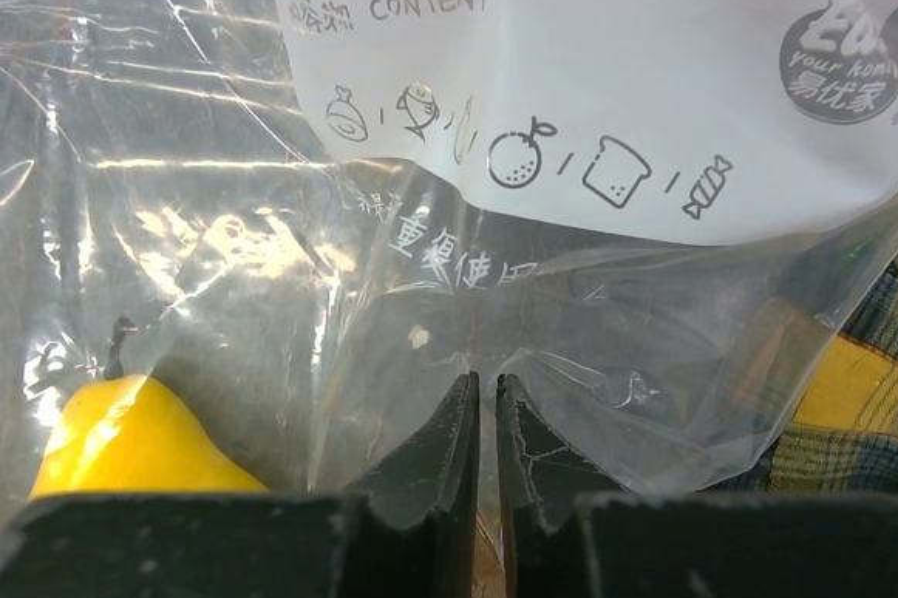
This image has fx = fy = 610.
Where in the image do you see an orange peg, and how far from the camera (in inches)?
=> I don't see any orange peg in this image.
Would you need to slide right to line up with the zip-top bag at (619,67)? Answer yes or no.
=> yes
